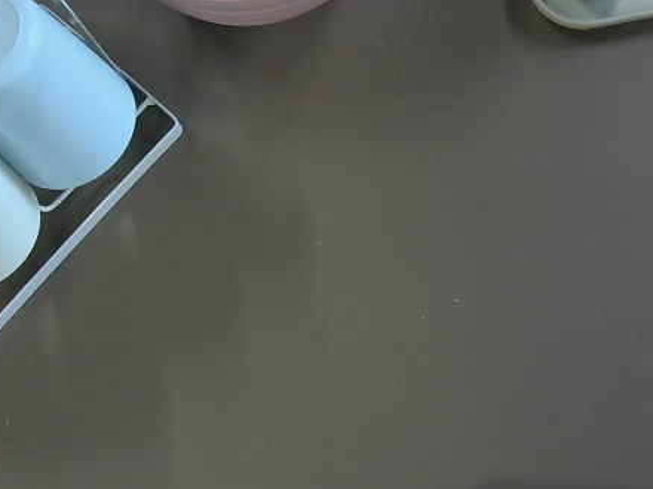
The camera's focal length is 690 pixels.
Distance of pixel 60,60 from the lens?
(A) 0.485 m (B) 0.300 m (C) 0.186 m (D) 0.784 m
(B)
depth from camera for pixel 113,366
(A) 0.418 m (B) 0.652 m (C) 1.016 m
(A)
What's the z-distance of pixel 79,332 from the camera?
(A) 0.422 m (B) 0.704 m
(A)
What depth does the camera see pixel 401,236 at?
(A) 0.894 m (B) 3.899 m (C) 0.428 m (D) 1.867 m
(C)
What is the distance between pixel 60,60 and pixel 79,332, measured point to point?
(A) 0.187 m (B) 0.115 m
(A)
